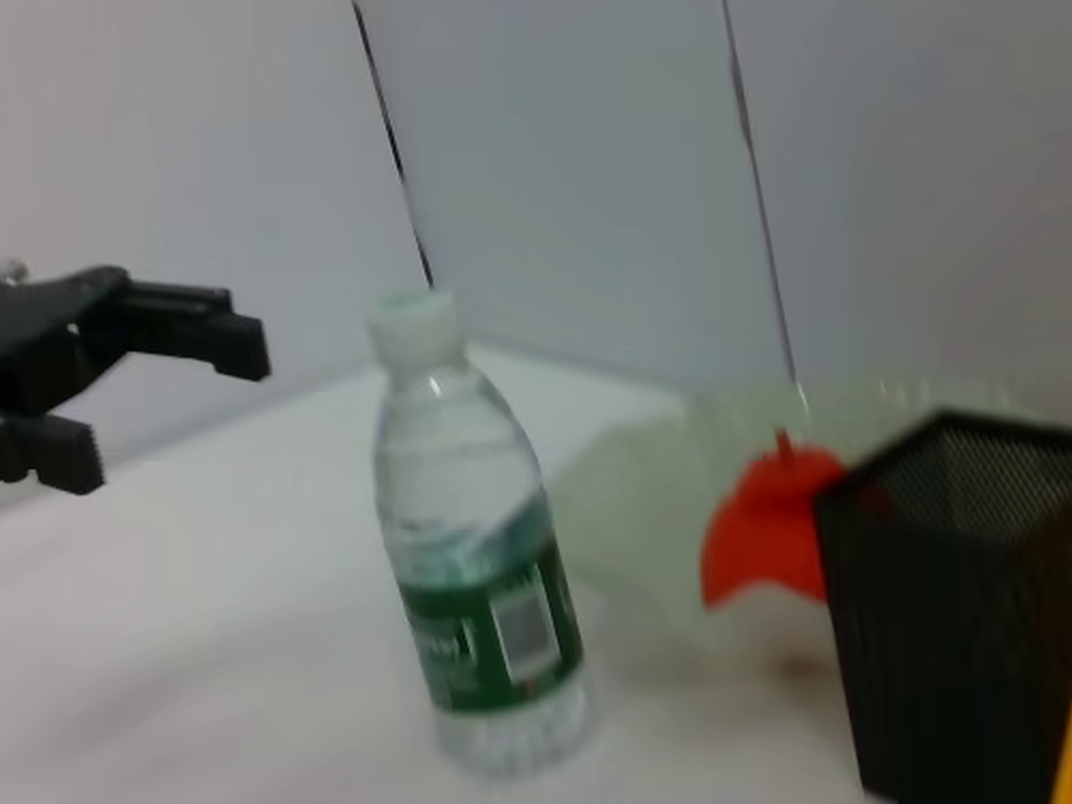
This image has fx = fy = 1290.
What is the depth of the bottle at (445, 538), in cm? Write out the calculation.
True size ≈ 5.8 cm
Opposite edges: (389, 553), (549, 513)
Apparent size = √((549 − 389)² + (553 − 513)²) = 165 px
Depth = focal length × true size ÷ apparent size = 1290 × 5.8 ÷ 165 = 45.3 cm
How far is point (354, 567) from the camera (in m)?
0.678
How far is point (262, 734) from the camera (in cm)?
54.5
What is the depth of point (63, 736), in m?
0.576
